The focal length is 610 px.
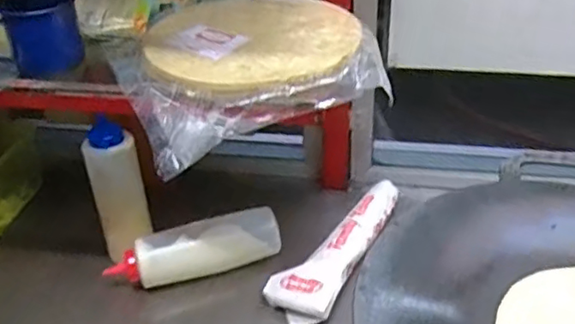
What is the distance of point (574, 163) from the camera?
0.64 metres

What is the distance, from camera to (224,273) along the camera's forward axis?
31.45 inches

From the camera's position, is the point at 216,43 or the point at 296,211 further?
the point at 296,211

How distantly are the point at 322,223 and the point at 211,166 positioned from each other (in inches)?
7.58

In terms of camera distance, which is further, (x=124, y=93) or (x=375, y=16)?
(x=375, y=16)

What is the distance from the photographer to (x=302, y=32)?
0.63m

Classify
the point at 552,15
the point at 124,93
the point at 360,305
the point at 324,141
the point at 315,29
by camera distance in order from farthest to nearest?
the point at 324,141, the point at 552,15, the point at 315,29, the point at 124,93, the point at 360,305

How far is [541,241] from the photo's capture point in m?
0.58

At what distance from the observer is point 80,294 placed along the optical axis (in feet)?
2.56

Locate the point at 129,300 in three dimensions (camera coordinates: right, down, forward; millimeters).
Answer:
(-198, 174, 777)

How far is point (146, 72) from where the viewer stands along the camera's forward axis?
0.58 meters

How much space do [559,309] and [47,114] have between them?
75.0 cm

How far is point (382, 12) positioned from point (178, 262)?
0.40 metres

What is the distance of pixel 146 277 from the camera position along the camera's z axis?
745 mm

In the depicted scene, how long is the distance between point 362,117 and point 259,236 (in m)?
0.23

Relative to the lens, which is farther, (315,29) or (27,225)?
(27,225)

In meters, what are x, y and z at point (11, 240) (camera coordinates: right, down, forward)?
(-0.412, 0.117, 0.917)

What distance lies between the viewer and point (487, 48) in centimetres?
78.1

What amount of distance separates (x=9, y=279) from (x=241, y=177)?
0.36 metres

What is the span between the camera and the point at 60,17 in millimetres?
577

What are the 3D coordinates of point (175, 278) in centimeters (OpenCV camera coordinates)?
(-13.8, 14.3, 76.2)

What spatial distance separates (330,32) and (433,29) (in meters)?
0.22

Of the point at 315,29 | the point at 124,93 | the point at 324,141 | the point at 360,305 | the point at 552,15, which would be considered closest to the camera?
the point at 360,305
